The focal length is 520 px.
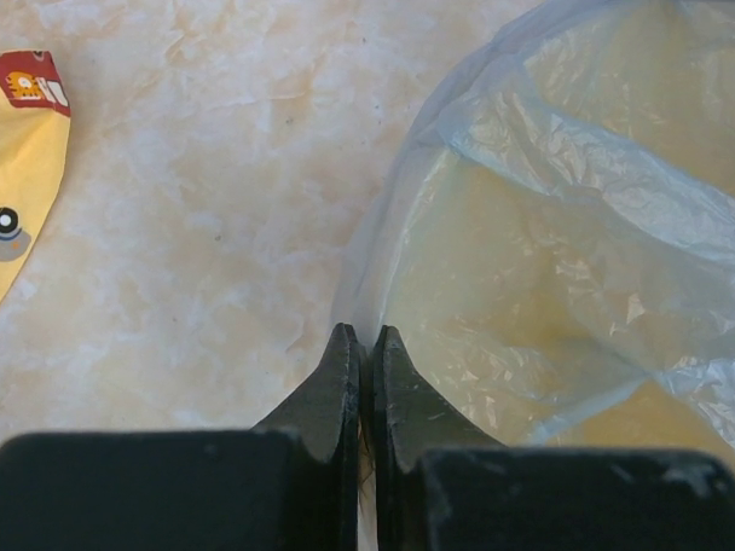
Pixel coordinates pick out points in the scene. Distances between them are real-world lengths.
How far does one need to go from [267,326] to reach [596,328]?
234 millimetres

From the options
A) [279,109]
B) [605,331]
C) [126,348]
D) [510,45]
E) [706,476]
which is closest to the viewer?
[706,476]

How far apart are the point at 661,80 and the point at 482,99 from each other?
6.7 cm

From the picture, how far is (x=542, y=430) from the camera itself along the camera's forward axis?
0.206m

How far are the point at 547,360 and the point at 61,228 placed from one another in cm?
32.9

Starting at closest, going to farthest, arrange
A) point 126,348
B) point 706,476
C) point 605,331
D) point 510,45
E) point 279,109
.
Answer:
point 706,476 → point 510,45 → point 605,331 → point 126,348 → point 279,109

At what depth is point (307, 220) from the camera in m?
0.379

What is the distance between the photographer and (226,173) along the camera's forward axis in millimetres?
376

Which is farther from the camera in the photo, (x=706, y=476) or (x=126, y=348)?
(x=126, y=348)

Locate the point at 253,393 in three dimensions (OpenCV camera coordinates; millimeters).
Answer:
(-79, 81, 361)

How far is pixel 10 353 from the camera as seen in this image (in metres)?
0.346

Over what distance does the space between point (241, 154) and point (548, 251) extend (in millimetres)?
265

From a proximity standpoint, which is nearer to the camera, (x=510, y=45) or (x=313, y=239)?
(x=510, y=45)

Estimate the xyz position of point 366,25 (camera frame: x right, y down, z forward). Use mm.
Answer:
(-1, -193, 401)

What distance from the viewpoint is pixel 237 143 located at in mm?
379

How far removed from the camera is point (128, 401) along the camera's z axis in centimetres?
35.1

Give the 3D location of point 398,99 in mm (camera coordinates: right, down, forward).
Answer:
(23, -134, 397)

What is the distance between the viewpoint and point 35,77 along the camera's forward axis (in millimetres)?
350

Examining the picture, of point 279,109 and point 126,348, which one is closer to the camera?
point 126,348

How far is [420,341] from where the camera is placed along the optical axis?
17.3 centimetres

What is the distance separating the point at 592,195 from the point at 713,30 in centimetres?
5.9

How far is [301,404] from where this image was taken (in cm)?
9.1

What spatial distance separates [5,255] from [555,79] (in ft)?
1.193
